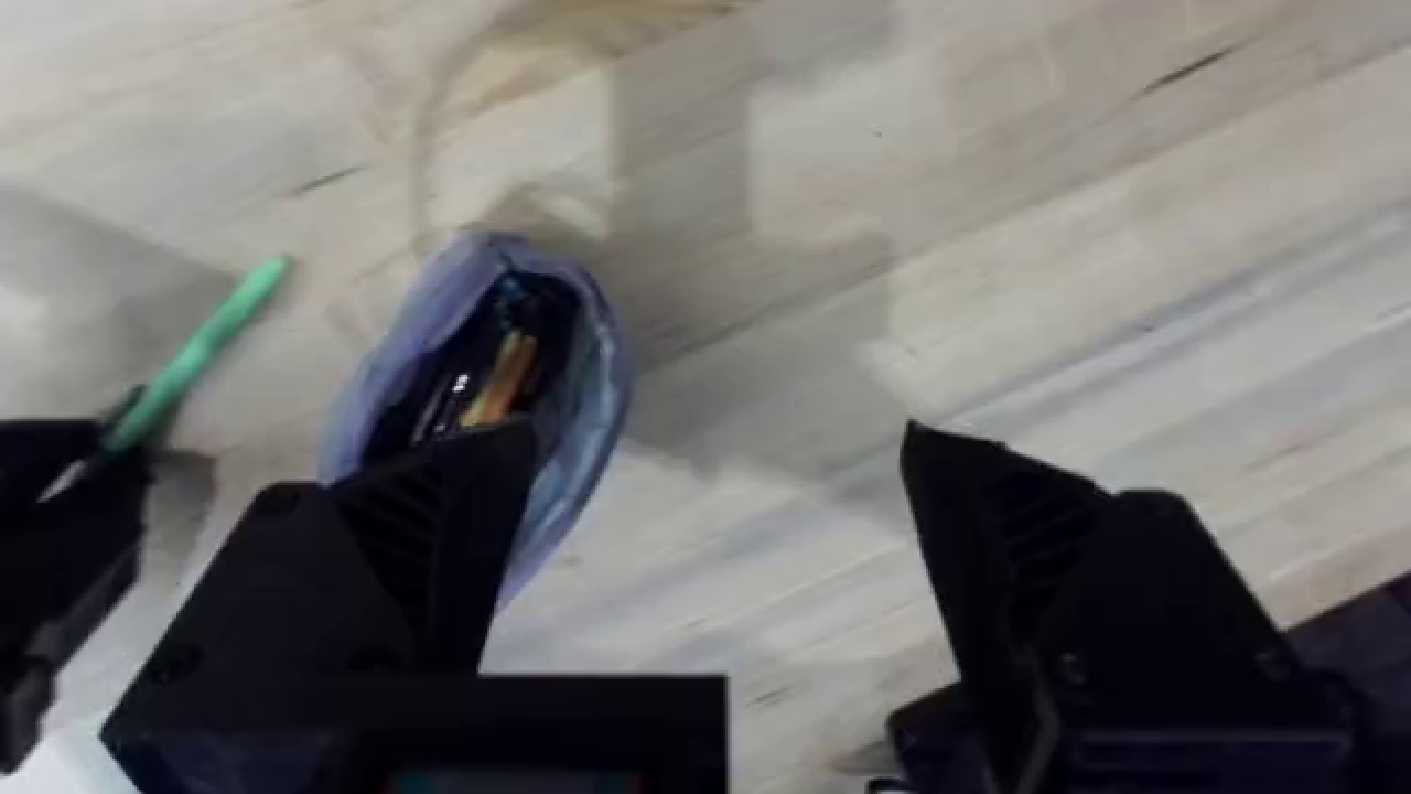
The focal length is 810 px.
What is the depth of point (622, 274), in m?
0.376
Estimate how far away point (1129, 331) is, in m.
0.425
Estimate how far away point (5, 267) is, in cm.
33.5
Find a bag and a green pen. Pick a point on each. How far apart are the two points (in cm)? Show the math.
Bag: at (475, 384), depth ≈ 34.2 cm
Green pen: at (201, 356), depth ≈ 35.4 cm
Offset across the image ≈ 12.4 cm
Depth offset = 35.4 - 34.2 = 1.2 cm
Straight-line distance = √(offset across the image² + depth offset²) = √(12.4² + 1.2²) = 12.5 cm
